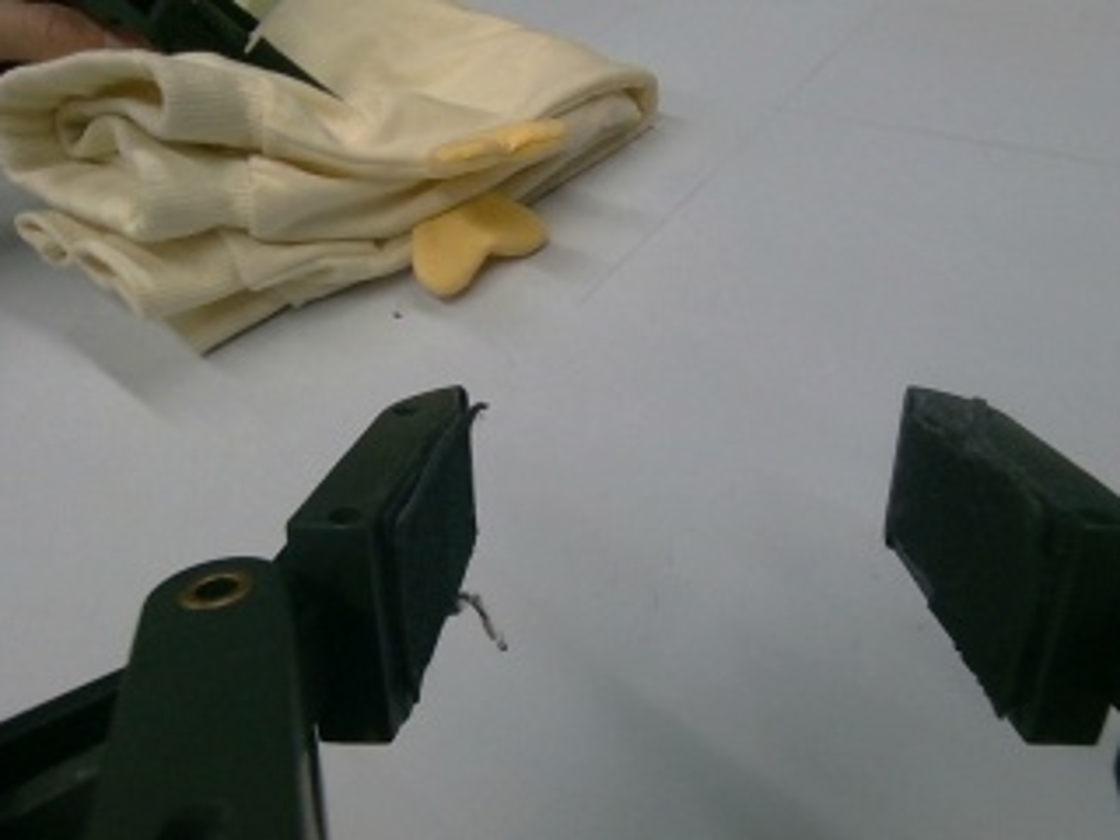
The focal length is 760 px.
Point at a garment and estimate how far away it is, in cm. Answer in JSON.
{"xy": [281, 120], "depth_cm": 23.2}
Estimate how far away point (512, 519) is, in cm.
19.2
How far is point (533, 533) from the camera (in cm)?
18.9
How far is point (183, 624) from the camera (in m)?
0.064
